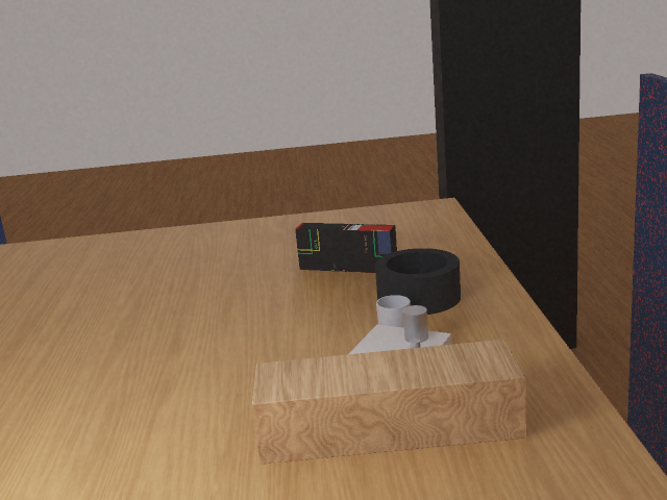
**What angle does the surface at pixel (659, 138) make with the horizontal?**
90°

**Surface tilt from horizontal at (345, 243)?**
90°

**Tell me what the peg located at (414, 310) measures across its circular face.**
1.0 inches

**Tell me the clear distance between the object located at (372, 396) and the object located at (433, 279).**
8.0 inches

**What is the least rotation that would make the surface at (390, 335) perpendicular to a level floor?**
90°

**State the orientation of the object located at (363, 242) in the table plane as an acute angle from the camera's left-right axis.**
20°

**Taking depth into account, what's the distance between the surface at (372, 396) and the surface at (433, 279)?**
11.6 inches

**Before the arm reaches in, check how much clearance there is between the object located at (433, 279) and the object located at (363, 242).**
1.6 inches

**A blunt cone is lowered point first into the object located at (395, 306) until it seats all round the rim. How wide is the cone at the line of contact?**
1.4 inches

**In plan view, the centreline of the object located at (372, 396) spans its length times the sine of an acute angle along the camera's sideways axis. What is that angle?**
89°

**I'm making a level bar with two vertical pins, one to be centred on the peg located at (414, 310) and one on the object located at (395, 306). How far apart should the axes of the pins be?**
2.8 inches

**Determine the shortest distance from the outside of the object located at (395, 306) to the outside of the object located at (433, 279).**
0.3 inches

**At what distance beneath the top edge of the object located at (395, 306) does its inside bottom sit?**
0.8 inches

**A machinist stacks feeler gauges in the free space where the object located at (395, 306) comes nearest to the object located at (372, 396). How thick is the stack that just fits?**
6.6 inches

